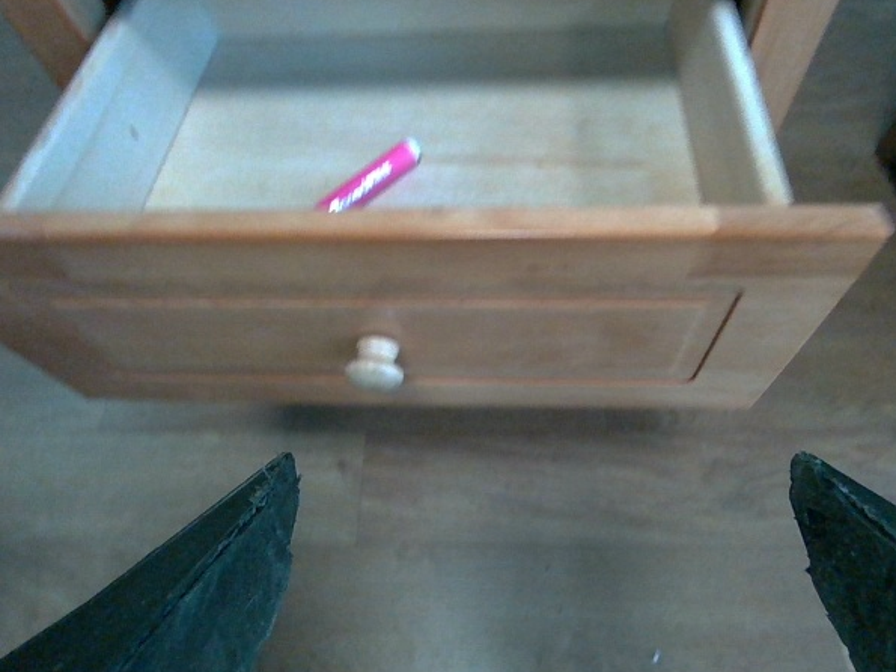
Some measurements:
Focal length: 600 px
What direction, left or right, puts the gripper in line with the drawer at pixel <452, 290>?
Left.

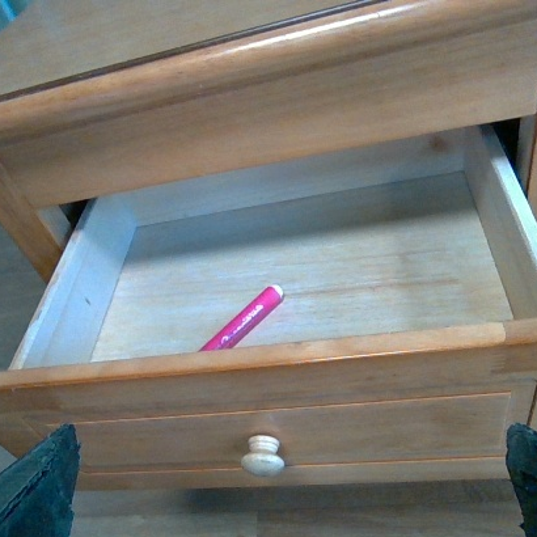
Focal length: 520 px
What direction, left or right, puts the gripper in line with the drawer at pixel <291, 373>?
Right.

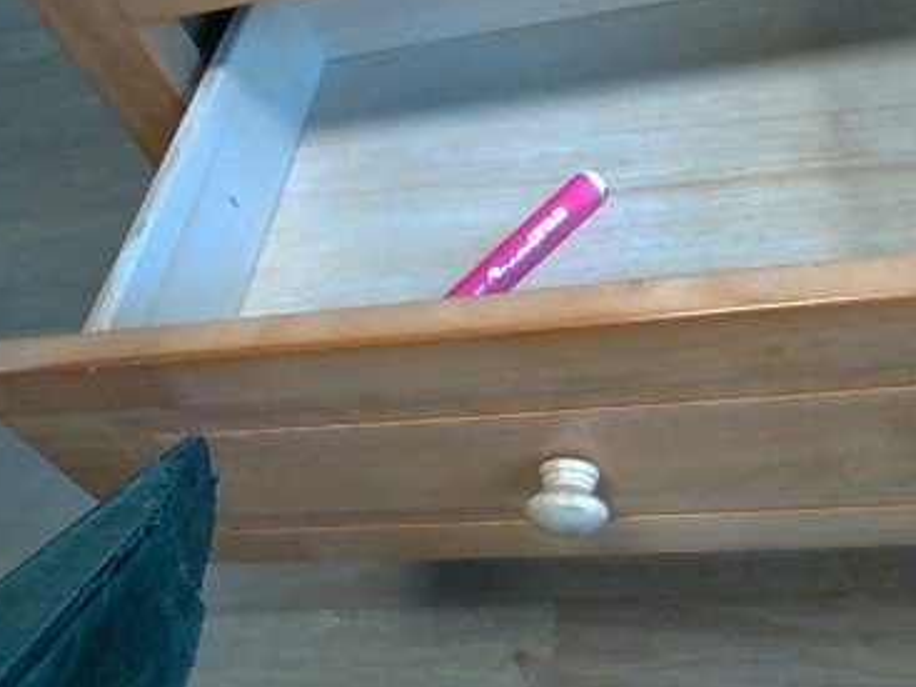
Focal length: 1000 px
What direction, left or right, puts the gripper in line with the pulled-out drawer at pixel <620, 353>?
Right.

